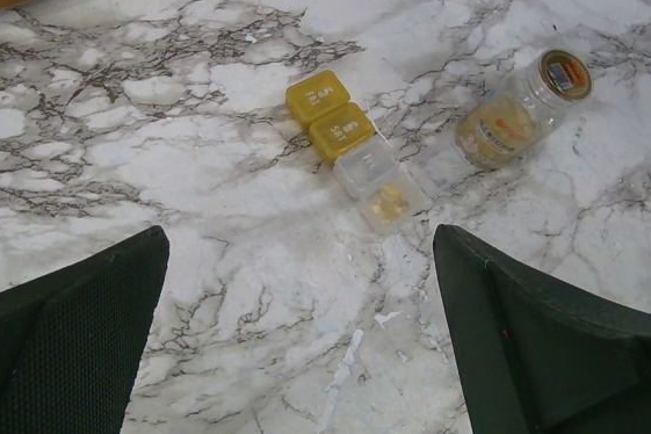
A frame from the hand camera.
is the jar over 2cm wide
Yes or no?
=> Yes
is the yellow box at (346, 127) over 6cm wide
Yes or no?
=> No
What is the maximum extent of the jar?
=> 10.1cm
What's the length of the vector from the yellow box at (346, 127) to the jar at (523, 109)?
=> 11.5cm
